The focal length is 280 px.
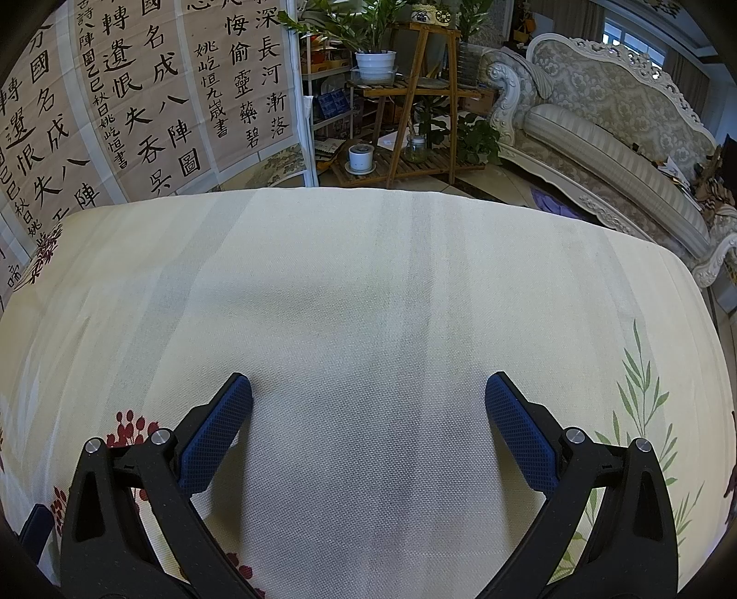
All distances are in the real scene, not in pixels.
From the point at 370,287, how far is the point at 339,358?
0.040 metres

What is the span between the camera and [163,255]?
0.153 m

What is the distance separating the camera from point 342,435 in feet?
0.327

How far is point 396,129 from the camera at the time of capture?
125.9cm

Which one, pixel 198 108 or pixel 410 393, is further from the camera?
pixel 198 108

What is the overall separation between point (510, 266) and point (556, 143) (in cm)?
145.4

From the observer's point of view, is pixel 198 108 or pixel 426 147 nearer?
pixel 198 108

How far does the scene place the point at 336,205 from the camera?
0.583 feet

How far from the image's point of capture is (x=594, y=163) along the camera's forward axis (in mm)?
951

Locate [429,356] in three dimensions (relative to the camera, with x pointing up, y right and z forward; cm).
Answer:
(-2.5, 2.6, 12.0)

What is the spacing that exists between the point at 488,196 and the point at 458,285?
1.342 metres

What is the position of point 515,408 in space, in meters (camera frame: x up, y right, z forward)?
(-0.037, 0.049, 0.082)

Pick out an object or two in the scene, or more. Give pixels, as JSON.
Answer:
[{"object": "wooden plant stand", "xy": [415, 101]}, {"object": "ornate sofa", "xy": [621, 151]}, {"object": "calligraphy screen", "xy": [137, 101]}]

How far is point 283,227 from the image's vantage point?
0.544ft

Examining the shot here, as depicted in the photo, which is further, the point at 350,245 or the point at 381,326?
the point at 350,245

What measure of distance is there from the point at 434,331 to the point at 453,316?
0.044ft

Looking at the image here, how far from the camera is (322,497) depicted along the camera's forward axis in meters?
0.085

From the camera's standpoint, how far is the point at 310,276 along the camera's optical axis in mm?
144
